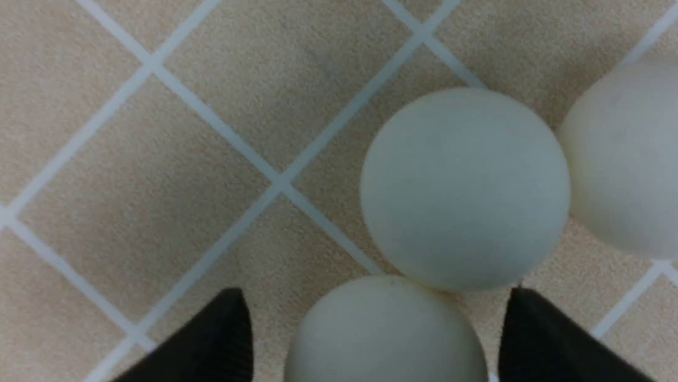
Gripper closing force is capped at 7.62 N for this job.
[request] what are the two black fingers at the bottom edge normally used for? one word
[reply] Gripping
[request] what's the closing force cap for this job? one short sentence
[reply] The closing force is capped at 7.62 N.
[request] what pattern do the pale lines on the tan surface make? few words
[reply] a grid of crossing lines
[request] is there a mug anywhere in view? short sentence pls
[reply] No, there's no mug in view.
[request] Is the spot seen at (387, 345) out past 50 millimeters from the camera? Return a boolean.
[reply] True
